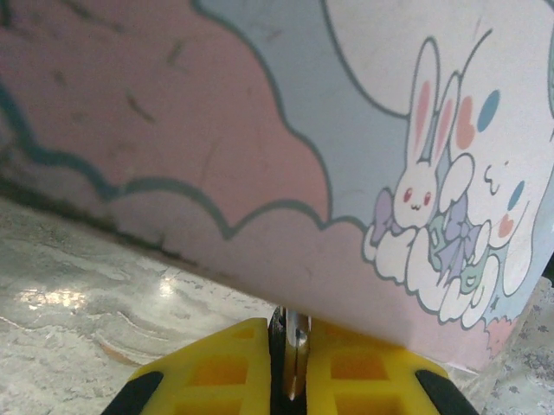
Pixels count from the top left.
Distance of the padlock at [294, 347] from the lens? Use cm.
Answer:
6.9 cm
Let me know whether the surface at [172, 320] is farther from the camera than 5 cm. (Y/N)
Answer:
Y
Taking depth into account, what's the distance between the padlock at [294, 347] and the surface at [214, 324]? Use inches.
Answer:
3.0 in
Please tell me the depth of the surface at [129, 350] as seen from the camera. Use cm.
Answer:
11.7 cm
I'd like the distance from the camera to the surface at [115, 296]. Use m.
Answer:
0.108 m
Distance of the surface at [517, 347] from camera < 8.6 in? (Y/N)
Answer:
N
